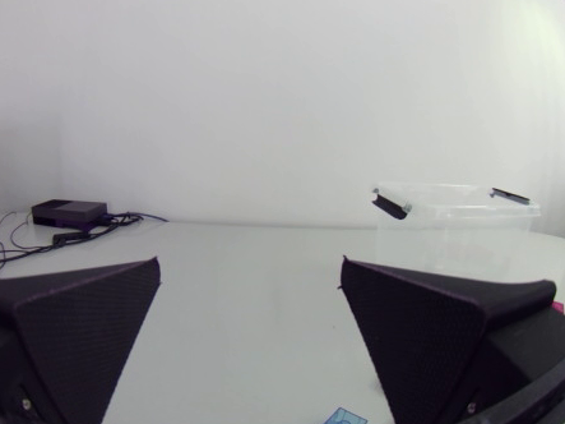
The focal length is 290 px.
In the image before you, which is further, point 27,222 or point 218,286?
point 27,222

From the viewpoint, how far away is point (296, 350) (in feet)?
1.08

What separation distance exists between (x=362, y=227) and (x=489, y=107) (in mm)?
594

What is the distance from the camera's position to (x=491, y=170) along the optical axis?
2.566 feet

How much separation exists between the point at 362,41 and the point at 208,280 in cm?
71.9

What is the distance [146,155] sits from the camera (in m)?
0.76

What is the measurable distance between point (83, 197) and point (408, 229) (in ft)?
3.04

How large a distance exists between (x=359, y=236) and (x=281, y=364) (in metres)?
0.50

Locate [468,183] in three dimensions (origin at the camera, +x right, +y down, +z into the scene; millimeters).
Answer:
(605, -80, 792)

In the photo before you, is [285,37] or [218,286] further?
[285,37]

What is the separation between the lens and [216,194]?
793 mm

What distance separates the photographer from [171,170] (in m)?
0.77

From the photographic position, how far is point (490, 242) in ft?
1.16

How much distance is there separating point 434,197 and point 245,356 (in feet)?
1.40

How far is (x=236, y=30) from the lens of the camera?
2.204ft

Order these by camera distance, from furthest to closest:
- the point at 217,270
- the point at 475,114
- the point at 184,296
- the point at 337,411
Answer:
the point at 475,114
the point at 217,270
the point at 184,296
the point at 337,411

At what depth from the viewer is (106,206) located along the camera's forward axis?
0.75 metres

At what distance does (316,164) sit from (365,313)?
0.71 m

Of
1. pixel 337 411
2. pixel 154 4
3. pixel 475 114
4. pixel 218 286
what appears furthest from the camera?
pixel 475 114

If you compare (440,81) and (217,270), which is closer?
(217,270)

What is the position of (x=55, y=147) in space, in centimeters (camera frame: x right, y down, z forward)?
(-76.5, -20.9, 74.1)

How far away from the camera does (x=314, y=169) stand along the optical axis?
777mm

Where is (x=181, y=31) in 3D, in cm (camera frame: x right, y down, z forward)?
(-27.5, -51.1, 66.6)
